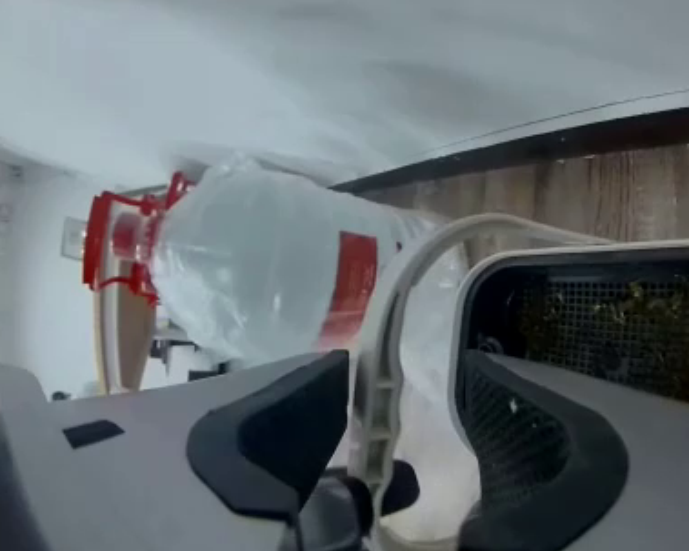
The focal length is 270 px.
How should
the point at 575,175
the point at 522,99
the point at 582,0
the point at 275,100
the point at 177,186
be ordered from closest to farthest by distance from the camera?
the point at 582,0, the point at 522,99, the point at 575,175, the point at 275,100, the point at 177,186

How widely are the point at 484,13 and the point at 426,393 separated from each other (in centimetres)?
58.2

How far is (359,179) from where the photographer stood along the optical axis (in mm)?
682

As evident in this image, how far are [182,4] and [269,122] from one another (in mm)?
271

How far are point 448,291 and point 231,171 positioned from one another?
1.166 feet

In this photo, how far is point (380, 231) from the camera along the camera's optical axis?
0.377m

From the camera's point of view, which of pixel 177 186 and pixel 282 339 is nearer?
pixel 282 339

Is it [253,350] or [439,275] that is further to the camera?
[439,275]

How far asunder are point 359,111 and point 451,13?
0.704 feet

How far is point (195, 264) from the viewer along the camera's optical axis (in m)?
0.297

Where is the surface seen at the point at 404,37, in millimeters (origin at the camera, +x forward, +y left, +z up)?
(182, -46, 209)

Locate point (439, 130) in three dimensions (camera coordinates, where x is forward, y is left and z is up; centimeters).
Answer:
(34.0, -13.2, 20.7)

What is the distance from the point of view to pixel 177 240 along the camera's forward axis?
0.955 feet

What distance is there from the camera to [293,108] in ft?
1.229

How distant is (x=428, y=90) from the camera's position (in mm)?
254

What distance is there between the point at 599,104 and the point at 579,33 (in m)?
0.107

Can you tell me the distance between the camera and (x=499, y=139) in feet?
0.993

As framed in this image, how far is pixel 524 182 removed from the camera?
0.345m

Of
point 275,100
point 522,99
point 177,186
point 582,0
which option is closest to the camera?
point 582,0

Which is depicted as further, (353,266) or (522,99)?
(353,266)

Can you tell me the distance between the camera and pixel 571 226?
0.941ft

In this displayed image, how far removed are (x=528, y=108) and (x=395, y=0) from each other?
0.194 meters

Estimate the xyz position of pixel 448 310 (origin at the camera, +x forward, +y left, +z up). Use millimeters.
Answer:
(426, -164, -60)
